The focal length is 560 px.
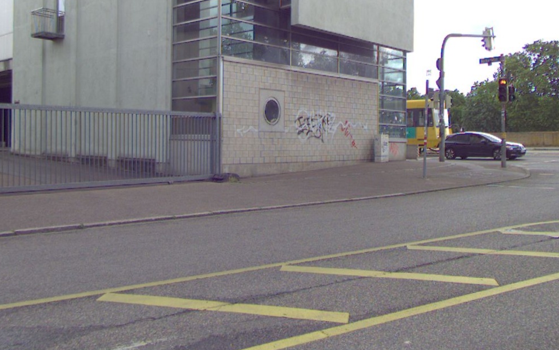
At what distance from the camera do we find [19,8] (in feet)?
82.9

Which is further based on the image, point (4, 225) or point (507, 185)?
point (507, 185)

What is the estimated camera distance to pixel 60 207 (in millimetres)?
10395

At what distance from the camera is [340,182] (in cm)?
1571

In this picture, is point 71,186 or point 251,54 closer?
point 71,186

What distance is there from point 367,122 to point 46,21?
1471cm

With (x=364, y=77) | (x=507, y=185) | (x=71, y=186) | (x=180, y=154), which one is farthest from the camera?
(x=364, y=77)

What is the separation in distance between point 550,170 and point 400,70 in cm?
880

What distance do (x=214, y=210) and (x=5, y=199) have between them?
4.21 metres

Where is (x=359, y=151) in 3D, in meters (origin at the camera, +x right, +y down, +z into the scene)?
(3.27, -0.95, 23.82)

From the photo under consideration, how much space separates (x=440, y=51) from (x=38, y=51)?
1867 cm

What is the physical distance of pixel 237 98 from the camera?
18.0 metres

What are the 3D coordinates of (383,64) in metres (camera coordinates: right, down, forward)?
(4.50, -4.64, 24.88)

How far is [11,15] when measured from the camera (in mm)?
25882

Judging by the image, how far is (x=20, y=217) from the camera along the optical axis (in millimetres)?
9196

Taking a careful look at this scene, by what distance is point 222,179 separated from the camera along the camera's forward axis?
16.2m

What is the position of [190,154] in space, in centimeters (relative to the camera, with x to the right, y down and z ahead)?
(-289, -64, 1807)

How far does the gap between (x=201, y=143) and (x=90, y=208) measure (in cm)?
762

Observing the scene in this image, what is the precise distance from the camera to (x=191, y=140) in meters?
18.0

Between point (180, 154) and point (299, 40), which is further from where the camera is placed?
point (299, 40)

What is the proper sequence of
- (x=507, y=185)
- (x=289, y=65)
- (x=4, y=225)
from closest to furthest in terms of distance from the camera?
1. (x=4, y=225)
2. (x=507, y=185)
3. (x=289, y=65)

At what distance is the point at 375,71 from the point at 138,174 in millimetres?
12119

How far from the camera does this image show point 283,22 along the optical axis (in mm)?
19861
